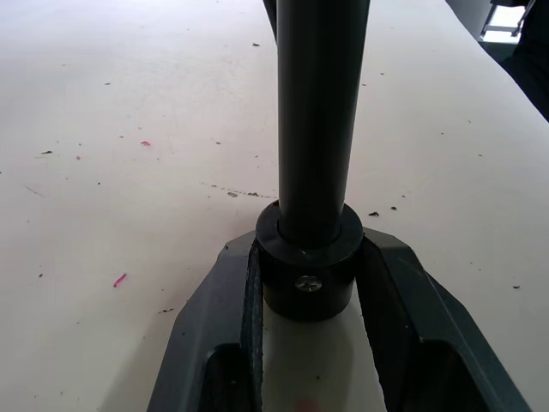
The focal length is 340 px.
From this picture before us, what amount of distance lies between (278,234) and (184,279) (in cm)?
3.9

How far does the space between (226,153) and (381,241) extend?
0.10 meters

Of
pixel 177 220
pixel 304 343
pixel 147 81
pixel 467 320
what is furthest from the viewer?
pixel 147 81

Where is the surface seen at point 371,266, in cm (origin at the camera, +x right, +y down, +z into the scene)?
(2.3, 1.5, 7.9)

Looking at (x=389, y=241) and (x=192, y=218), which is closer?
(x=389, y=241)

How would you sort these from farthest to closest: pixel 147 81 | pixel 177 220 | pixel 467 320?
pixel 147 81
pixel 177 220
pixel 467 320

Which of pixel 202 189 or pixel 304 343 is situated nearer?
pixel 304 343

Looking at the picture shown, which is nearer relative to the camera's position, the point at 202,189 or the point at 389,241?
the point at 389,241

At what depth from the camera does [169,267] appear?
0.11 metres

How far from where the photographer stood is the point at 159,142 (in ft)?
0.54

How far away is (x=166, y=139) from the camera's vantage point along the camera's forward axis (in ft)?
0.55

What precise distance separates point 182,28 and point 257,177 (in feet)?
0.66

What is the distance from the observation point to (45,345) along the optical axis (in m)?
0.09

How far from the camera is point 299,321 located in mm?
96

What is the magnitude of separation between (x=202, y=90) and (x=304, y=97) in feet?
0.51

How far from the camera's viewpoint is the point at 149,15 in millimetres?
308

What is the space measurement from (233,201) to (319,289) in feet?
0.20

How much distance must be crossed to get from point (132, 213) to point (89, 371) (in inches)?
2.24

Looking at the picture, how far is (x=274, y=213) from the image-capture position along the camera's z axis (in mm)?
91

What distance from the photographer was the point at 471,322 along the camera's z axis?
0.206 feet

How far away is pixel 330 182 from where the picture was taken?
73 mm

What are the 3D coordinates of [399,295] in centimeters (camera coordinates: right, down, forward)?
(2.5, 1.8, 6.6)

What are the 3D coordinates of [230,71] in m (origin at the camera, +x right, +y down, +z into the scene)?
(-0.027, -0.087, 0.224)
